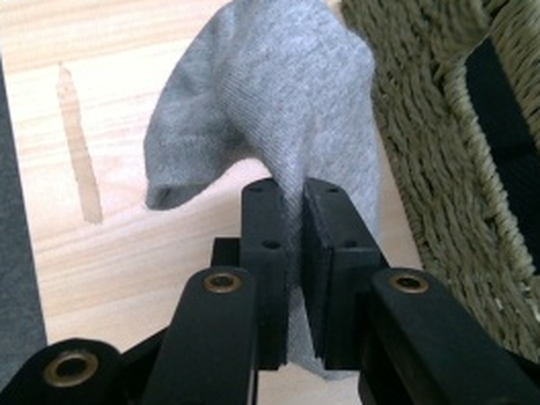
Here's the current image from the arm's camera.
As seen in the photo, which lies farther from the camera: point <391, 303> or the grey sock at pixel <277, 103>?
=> The grey sock at pixel <277, 103>.
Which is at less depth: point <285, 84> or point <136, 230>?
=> Point <285, 84>.
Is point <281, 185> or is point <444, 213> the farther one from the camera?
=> Point <444, 213>.
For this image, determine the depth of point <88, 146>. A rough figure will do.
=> Approx. 22 centimetres.
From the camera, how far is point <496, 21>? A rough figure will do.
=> Approx. 13 centimetres.
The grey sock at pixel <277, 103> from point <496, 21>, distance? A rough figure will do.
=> Approx. 8 centimetres.
